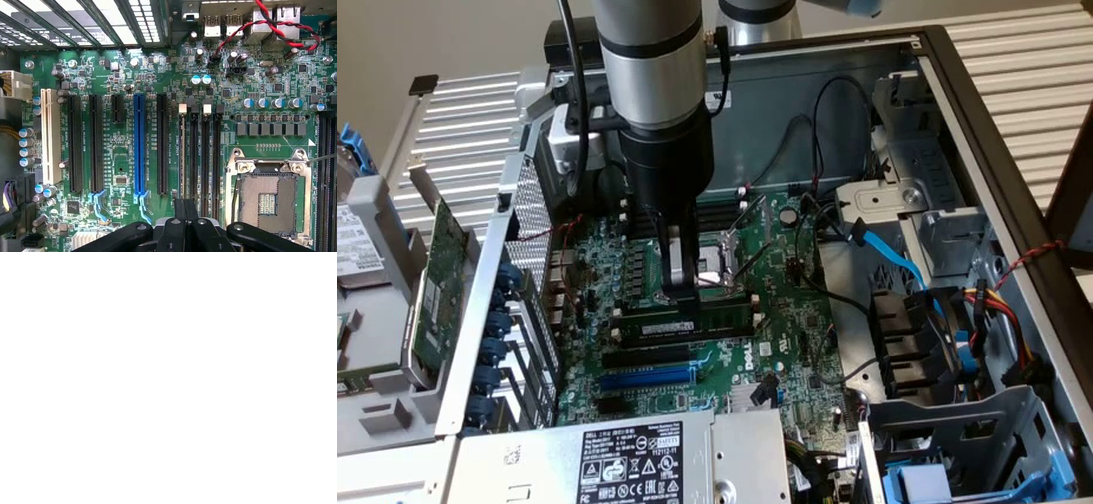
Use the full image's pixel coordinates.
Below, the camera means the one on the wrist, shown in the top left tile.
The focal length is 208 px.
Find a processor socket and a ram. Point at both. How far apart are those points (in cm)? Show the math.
Processor socket: at (269, 202), depth: about 18.8 cm
Ram: at (182, 157), depth: about 18.5 cm
Offset in the image plane: about 8.9 cm
Depth offset = 18.8 - 18.5 = 0.3 cm
Straight-line distance = sqrt(offset in the image plane^2 + depth offset^2) = sqrt(8.9^2 + 0.3^2) = 8.9 cm
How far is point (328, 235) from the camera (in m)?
0.186
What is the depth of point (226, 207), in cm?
18.9
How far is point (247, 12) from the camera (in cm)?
16.1
